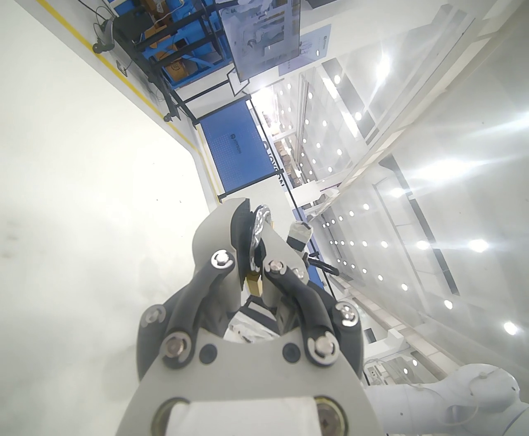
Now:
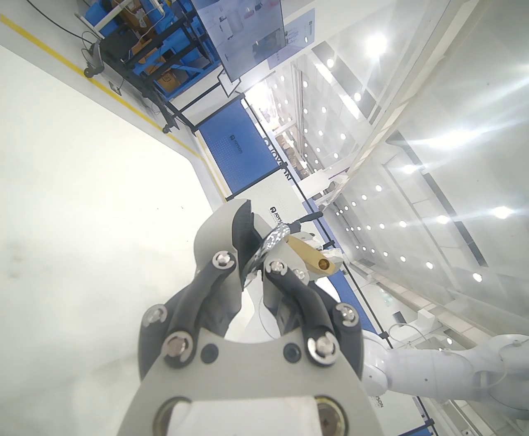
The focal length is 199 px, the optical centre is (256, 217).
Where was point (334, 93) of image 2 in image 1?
[337, 109]
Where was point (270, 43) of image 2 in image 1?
[283, 51]
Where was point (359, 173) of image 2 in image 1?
[349, 189]
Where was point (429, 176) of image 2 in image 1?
[414, 202]
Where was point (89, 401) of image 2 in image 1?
[76, 396]
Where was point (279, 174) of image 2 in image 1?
[274, 179]
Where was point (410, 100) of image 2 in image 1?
[407, 127]
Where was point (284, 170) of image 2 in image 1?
[279, 176]
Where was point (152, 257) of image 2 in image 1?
[149, 250]
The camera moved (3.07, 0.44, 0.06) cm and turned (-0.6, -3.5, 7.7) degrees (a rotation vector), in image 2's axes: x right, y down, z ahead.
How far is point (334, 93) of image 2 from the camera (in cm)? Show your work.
Match in image 1: (337, 109)
Lens distortion: small
Corrected for the turn = (337, 109) rotated by (0.6, 3.5, -7.7) degrees = (336, 92)
Shift in x = 336 - 334 = 2 px, too small to triangulate
Estimated depth: about 543.6 cm
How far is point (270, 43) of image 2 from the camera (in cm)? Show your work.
Match in image 1: (283, 51)
Lens distortion: too large to triangulate
Estimated depth: about 227.9 cm
